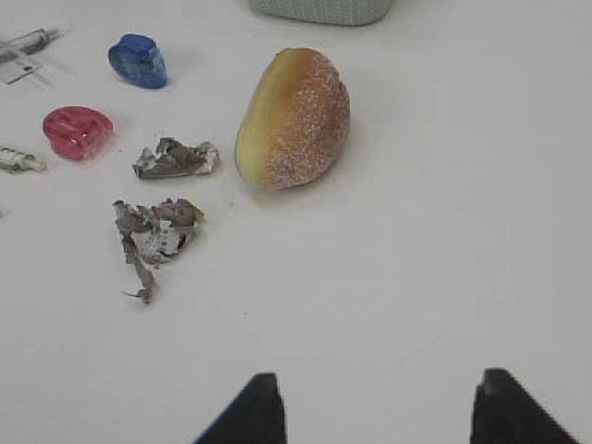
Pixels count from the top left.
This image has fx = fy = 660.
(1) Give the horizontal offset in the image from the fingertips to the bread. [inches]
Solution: left by 1.7
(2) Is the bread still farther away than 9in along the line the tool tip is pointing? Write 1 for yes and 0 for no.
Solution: 1
